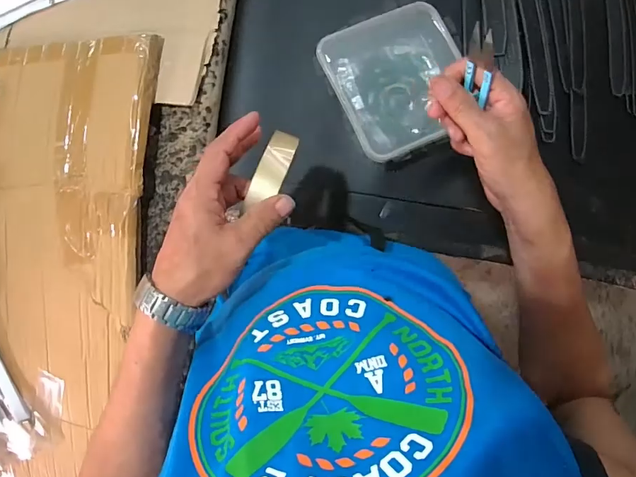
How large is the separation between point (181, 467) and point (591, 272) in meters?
0.61

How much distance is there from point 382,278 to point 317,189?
22.4cm

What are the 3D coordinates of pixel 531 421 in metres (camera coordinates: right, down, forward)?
(0.129, 0.102, 0.216)

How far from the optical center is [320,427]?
23.9cm

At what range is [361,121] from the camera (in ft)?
1.64

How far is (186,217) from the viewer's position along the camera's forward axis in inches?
12.05

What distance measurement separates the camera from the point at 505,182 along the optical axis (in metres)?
0.30

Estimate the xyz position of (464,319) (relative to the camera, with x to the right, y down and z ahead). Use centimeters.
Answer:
(11.9, 6.2, 33.1)

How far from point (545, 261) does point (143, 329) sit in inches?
12.39

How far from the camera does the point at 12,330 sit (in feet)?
1.74

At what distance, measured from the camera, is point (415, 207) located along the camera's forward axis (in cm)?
57.2

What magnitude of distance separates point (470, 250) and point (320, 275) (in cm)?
28.1

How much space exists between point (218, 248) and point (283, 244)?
21.6 centimetres

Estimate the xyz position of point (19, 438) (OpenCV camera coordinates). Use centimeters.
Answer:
(-48.2, 33.3, 53.7)

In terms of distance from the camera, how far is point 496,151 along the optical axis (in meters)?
0.30

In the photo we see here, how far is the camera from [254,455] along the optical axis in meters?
0.22

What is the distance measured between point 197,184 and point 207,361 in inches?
5.52

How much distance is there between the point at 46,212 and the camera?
0.51 m
